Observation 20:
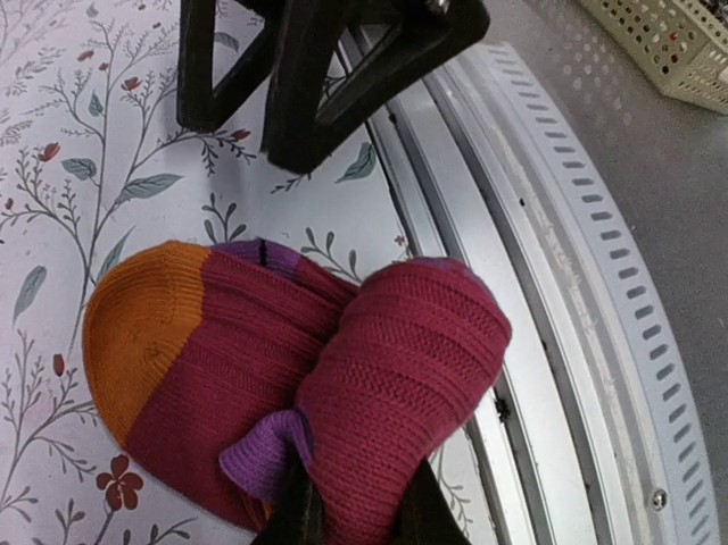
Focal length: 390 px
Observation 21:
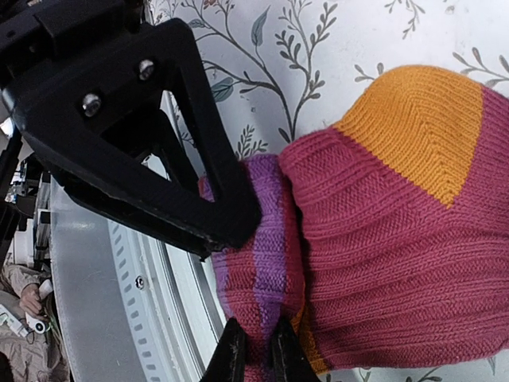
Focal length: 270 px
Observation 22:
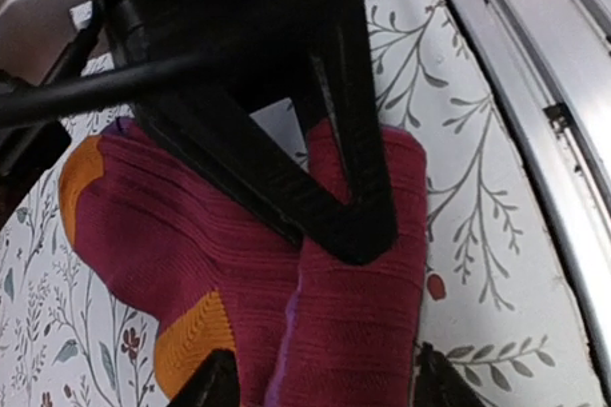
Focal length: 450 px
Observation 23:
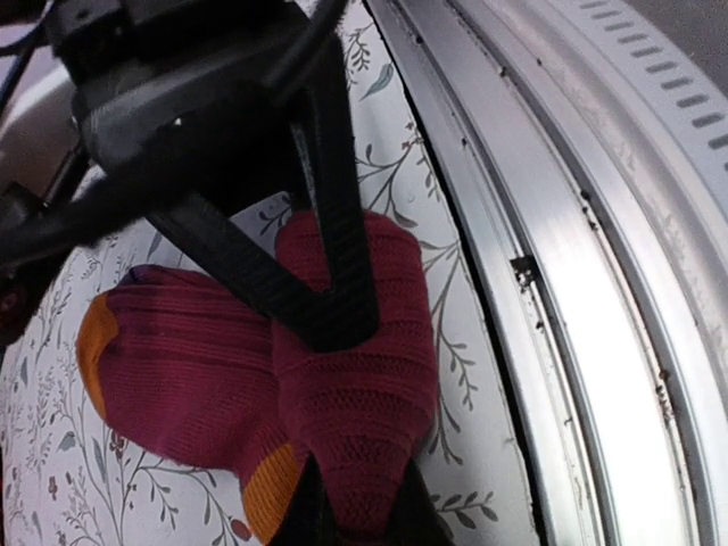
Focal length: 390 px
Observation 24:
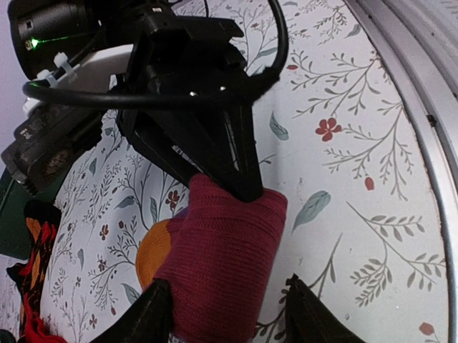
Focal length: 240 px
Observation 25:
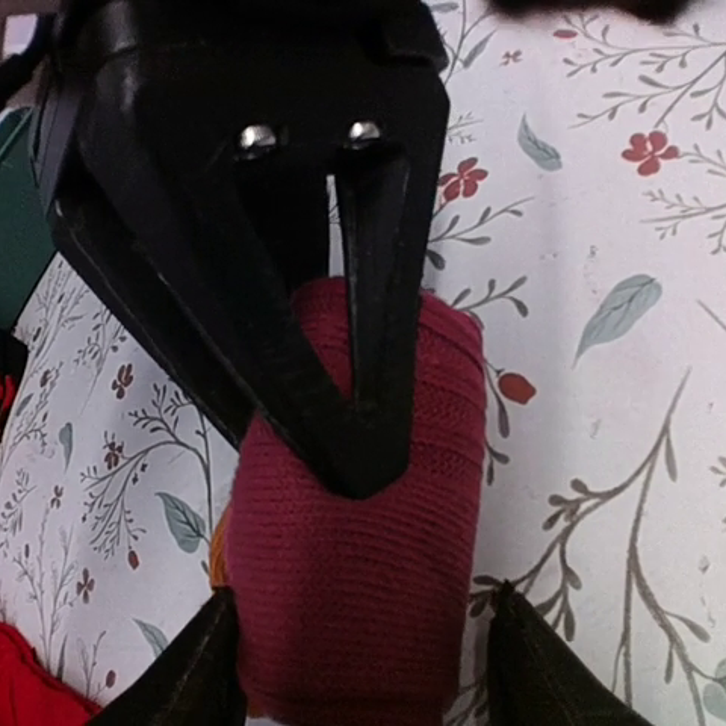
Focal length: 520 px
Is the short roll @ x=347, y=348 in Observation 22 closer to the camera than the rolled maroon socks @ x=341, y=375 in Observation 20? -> No.
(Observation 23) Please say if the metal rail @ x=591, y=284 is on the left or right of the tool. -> Right.
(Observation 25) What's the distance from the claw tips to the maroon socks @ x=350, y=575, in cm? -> 1.9 cm.
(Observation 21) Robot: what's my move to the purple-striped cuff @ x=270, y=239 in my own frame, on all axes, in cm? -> 0.4 cm right, then 3.5 cm up, then 1.0 cm forward.
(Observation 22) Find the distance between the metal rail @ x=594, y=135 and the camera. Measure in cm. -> 12.1 cm.
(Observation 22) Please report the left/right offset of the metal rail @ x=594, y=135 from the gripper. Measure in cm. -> 8.2 cm right.
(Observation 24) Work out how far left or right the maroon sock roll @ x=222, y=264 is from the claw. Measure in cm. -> 0.2 cm left.
